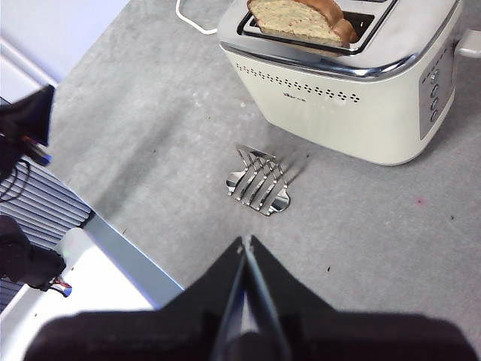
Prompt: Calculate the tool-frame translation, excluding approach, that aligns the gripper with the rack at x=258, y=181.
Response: 1.8 cm right, 11.6 cm down

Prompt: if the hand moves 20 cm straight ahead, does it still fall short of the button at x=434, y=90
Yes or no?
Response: Yes

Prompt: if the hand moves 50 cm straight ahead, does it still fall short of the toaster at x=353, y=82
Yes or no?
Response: No

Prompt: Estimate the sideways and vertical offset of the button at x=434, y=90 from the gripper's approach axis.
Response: 18.8 cm right, 3.2 cm up

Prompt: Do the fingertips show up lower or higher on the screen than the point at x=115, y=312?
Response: Higher

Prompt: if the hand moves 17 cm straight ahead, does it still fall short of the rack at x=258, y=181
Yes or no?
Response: Yes

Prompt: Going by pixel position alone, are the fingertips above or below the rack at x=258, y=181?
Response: Below

